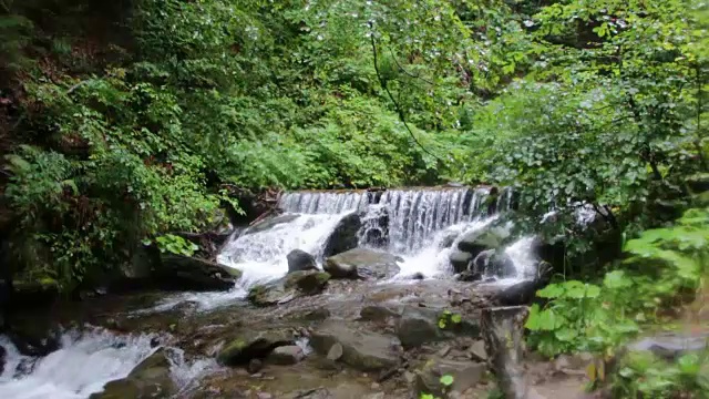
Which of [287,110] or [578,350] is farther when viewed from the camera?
[287,110]

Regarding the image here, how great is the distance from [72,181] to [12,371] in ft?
7.30

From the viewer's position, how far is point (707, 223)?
290 centimetres

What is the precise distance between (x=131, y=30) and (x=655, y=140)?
738 centimetres

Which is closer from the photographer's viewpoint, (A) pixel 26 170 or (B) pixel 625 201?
(B) pixel 625 201

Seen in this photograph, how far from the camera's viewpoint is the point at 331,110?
1522 centimetres

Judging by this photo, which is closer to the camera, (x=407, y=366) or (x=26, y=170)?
(x=407, y=366)

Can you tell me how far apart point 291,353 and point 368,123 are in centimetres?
1094

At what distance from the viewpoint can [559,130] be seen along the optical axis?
4.49 meters

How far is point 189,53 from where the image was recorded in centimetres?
762

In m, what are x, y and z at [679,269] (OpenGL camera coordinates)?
(1.71, -0.37, -2.65)

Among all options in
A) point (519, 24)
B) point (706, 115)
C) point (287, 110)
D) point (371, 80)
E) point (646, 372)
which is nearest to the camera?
point (646, 372)

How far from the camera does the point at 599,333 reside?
2.87m

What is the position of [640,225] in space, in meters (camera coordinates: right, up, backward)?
(2.31, -0.21, -4.06)

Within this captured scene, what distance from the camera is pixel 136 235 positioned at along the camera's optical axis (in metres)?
7.21

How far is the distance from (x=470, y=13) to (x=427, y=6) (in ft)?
3.02

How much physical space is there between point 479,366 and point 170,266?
594 centimetres

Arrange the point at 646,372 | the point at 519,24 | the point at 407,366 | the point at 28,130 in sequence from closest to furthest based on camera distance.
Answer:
1. the point at 646,372
2. the point at 407,366
3. the point at 519,24
4. the point at 28,130

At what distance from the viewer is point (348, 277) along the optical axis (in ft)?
27.5

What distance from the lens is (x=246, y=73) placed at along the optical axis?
7977 millimetres

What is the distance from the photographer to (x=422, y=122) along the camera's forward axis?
16031 millimetres

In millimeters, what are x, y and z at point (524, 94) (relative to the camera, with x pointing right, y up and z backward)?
(1568, 965, -4648)

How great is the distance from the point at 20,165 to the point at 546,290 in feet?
18.6
